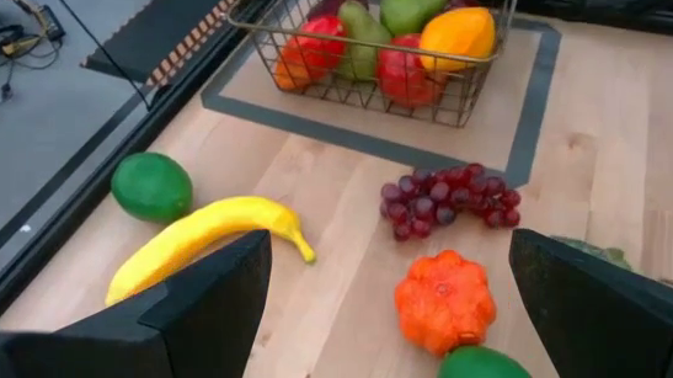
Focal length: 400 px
Operator: If a horizontal line sweeps down the photo from its top edge, which would it touch first, the green lime at column 151, row 184 or the green pear at column 366, row 30?
Robot: The green pear
Operator: Copying the photo's arrangement of the banana at column 242, row 213 and the green pear at column 366, row 30 onto a shelf, which side would the banana at column 242, row 213 occupy, right or left?
Robot: Left
Operator: To stack the green pear at column 366, row 30 on top of the green lime at column 151, row 184, which way across the picture must the green pear at column 366, row 30 be moved, left or right?
Robot: Left
Operator: Would the orange pumpkin at column 444, row 304 need a longer hook than the green pear at column 366, row 30 to pull it in to the camera?
Robot: No
Operator: In a mirrored, selfie-style preview of this shot, which way from the orange pumpkin at column 444, row 304 is the green lime at column 151, row 184: right or left?
Robot: Right
Operator: Were the photo printed and hung upside down on a wall, which of the banana at column 242, row 213 or the orange pumpkin at column 444, row 304 would be seen nearer the floor?
Robot: The banana
